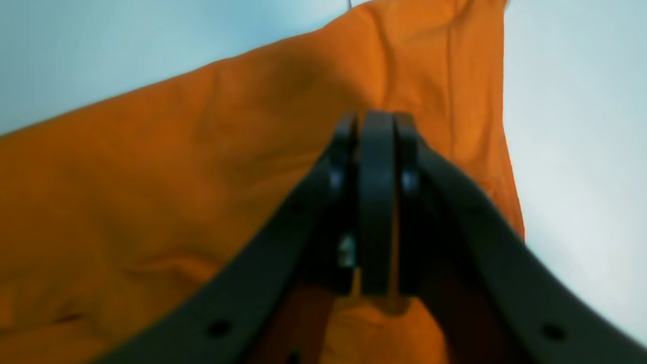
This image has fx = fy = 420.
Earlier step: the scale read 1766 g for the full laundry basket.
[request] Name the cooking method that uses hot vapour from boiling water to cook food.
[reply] Steaming
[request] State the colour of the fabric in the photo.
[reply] The fabric is orange.
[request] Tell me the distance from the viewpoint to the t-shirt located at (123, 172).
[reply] about 0.230 m
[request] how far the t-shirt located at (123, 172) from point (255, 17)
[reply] about 0.102 m
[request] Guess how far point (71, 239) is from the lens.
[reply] about 0.234 m
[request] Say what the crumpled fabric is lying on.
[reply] A pale, smooth surface
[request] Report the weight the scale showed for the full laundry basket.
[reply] The scale showed 1766 g for the full laundry basket.
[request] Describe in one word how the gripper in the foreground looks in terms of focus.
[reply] Blurry
